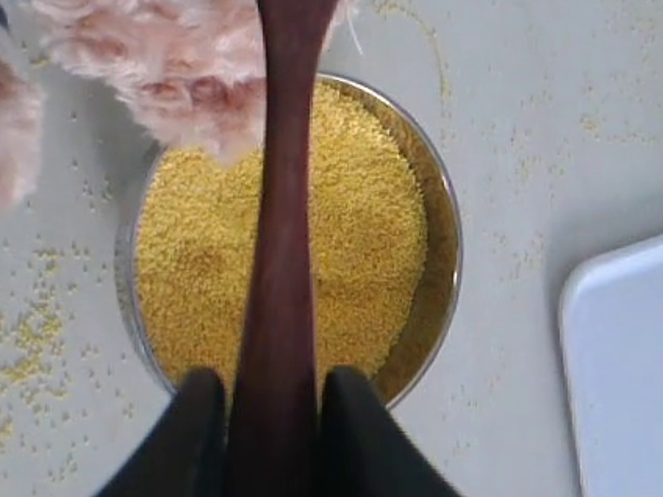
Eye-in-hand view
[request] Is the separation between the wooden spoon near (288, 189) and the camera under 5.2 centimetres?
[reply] no
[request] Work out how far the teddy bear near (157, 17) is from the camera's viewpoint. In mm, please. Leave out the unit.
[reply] 192
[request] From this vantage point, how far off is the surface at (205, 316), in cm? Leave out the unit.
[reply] 28.5
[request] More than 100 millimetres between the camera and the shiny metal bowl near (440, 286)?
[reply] yes
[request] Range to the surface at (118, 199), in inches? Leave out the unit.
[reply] 12.2
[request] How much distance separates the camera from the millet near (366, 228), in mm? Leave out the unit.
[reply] 321
